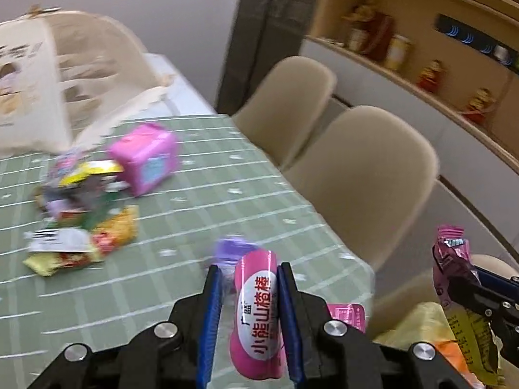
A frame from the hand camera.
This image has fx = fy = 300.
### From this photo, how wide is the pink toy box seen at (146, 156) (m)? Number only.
0.106

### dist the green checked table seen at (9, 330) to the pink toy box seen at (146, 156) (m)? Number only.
0.295

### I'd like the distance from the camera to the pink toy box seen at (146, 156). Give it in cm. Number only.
39.8

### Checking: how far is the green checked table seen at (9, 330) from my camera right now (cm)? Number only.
22.2

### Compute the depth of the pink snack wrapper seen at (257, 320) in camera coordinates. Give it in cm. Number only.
10.2

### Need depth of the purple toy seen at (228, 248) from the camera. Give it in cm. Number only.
35.6

